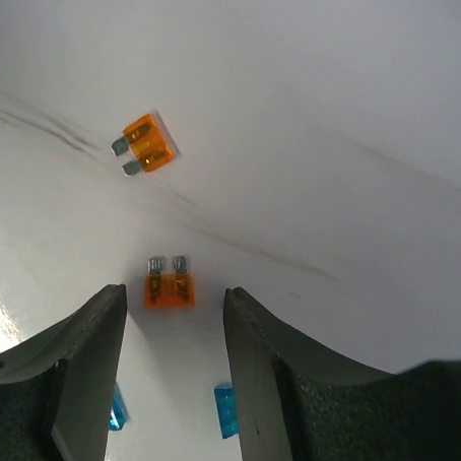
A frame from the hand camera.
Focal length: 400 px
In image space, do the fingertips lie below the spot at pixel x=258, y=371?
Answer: No
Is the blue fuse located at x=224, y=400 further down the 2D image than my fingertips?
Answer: Yes
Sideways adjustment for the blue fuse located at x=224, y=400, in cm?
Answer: Right: 2.3 centimetres
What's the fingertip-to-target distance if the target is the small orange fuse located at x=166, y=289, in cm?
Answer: About 0.4 centimetres
